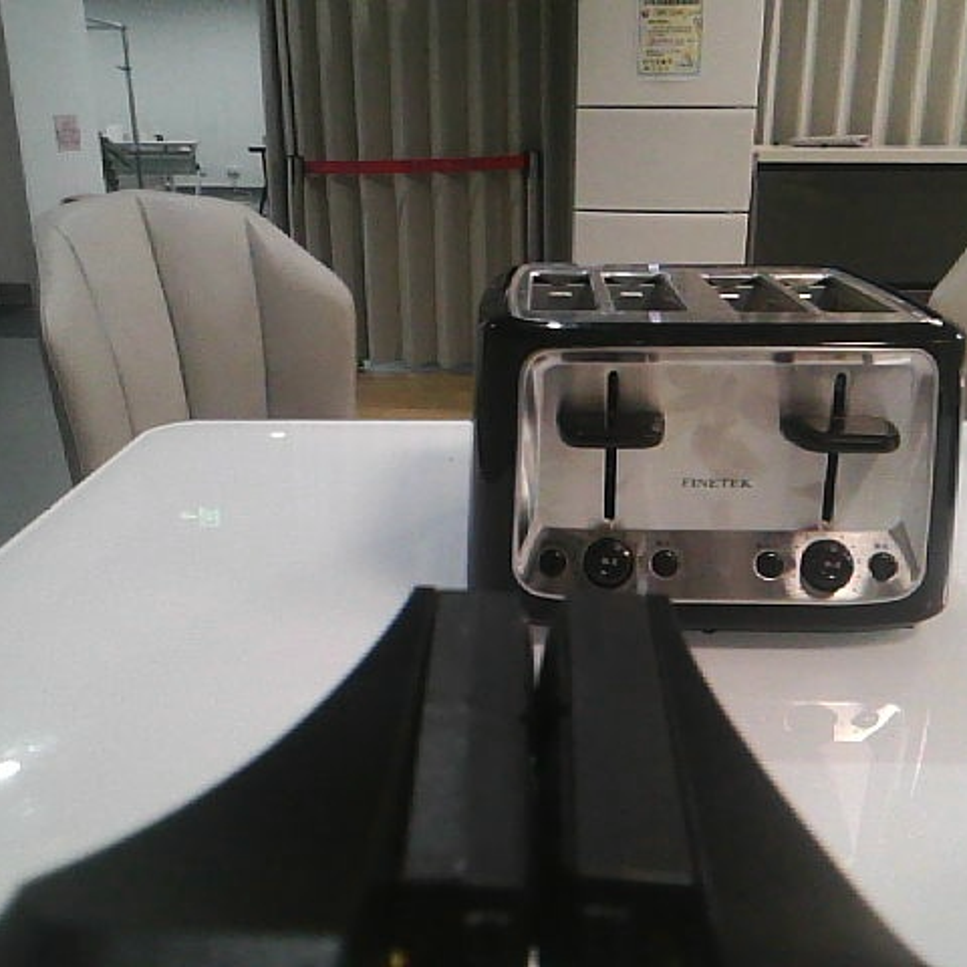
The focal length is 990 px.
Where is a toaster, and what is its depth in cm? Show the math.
Location: (726, 442)
Edges: (477, 437), (956, 455)
Apparent size = √((956 − 477)² + (455 − 437)²) = 479 px
Physical size ≈ 24.6 cm
Depth = focal length × physical size ÷ apparent size = 990 × 24.6 ÷ 479 = 50.8 cm
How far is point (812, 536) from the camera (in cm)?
52.1
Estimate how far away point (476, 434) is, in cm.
51.7
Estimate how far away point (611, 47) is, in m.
3.173
